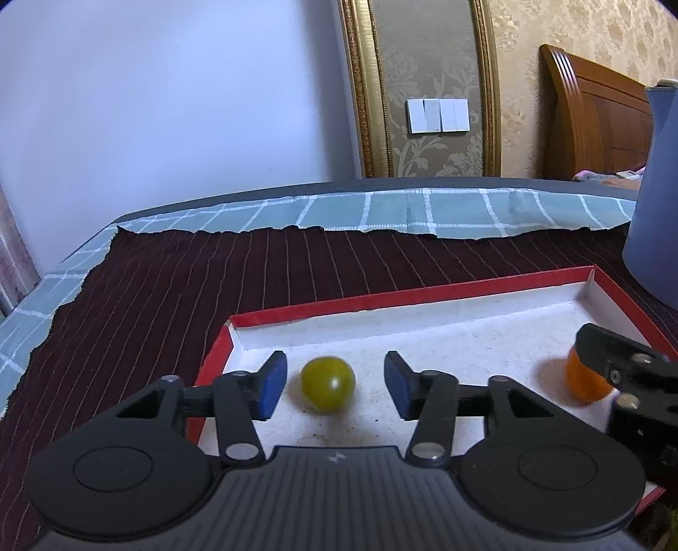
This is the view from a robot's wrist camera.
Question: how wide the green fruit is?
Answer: about 0.032m

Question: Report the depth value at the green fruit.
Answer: about 0.173m

